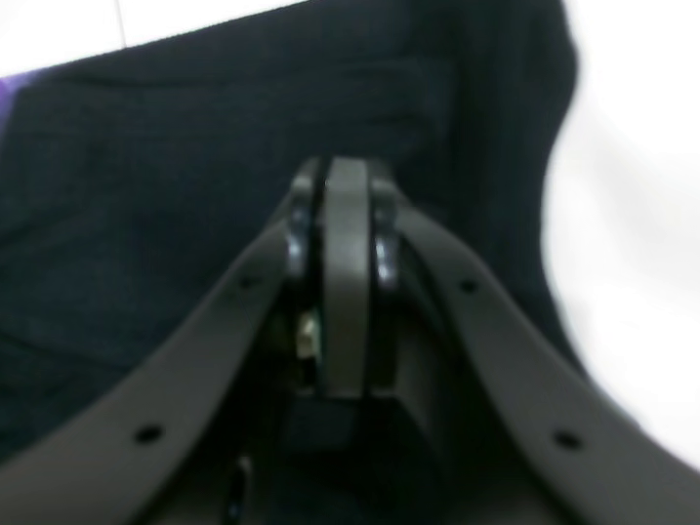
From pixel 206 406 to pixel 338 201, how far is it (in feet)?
0.161

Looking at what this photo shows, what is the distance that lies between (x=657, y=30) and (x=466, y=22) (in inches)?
2.30

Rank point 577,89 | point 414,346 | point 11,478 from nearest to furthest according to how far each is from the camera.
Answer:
point 11,478, point 414,346, point 577,89

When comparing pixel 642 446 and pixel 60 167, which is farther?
pixel 60 167

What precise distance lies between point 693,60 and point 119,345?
0.207 metres

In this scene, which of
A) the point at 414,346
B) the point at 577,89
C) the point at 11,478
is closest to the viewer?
the point at 11,478

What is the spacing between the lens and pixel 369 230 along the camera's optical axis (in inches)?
3.83

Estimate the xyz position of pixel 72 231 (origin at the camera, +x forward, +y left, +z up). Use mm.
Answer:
(190, 98, 11)

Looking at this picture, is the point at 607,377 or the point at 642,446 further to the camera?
the point at 607,377

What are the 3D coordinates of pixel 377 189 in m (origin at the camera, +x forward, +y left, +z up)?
(0.105, -0.005, 0.014)

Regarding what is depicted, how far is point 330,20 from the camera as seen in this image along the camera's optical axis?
177mm

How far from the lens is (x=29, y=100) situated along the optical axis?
0.199 m

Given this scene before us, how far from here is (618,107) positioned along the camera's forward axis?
16.7cm

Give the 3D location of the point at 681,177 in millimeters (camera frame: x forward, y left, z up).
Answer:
(166, -104, 27)

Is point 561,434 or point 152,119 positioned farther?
point 152,119

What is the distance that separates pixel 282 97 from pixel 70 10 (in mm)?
91

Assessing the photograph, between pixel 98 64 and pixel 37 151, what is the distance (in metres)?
0.039

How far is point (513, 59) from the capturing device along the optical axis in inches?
6.55

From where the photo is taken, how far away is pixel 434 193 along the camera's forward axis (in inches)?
6.83

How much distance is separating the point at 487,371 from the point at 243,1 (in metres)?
0.166

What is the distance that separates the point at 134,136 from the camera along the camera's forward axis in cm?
19.1

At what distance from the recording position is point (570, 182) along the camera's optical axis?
0.565ft

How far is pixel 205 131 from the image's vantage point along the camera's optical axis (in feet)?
0.612
